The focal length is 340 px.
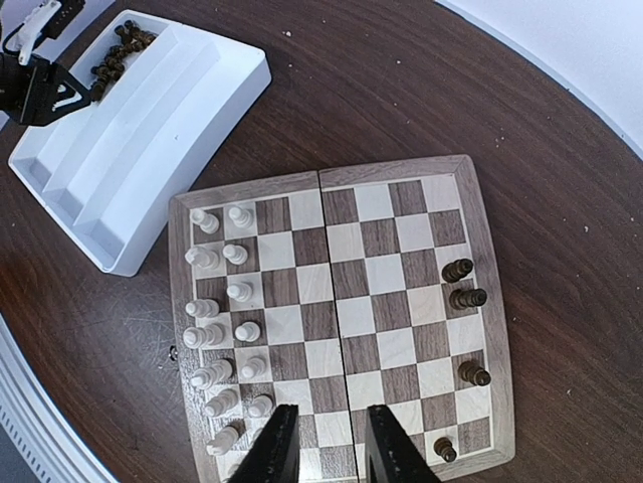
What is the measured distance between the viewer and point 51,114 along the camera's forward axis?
258 mm

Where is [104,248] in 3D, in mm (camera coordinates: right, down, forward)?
(-237, 10, 312)

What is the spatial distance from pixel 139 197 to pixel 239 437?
10.10 inches

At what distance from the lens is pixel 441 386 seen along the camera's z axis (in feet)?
0.825

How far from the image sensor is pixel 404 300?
10.56 inches

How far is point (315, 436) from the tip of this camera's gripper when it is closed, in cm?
18.8

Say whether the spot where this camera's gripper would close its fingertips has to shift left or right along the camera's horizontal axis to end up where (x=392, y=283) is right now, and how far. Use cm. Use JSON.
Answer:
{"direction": "right", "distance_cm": 5.2}

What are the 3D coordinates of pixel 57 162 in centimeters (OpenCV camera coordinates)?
(-35.2, -10.0, 34.3)

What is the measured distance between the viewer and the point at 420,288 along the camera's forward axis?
270mm

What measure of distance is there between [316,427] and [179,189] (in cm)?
25.0

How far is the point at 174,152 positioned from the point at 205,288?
0.513 ft

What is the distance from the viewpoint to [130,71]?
13.06 inches

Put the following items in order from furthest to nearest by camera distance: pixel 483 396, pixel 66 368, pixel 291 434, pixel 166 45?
pixel 166 45
pixel 66 368
pixel 483 396
pixel 291 434

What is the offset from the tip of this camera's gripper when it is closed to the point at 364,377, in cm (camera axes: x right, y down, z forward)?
(2.8, 5.6, 16.4)

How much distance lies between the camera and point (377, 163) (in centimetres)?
29.4

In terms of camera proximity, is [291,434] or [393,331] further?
[393,331]

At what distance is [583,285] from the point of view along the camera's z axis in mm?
285

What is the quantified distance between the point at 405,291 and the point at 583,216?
0.229 metres

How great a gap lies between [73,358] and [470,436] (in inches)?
16.14

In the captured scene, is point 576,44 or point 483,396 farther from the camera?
point 576,44

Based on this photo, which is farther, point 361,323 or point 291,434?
point 361,323

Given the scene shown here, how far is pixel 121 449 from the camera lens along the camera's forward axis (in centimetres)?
26.9

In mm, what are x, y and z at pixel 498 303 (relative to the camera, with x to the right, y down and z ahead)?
(148, 55, 264)

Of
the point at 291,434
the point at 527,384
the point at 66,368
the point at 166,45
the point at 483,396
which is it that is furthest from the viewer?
the point at 166,45

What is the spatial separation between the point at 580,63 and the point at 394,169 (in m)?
0.311

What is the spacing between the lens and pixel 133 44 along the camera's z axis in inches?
14.09

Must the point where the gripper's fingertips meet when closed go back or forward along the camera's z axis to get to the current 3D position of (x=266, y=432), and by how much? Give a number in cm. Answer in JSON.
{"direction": "back", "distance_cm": 1.7}
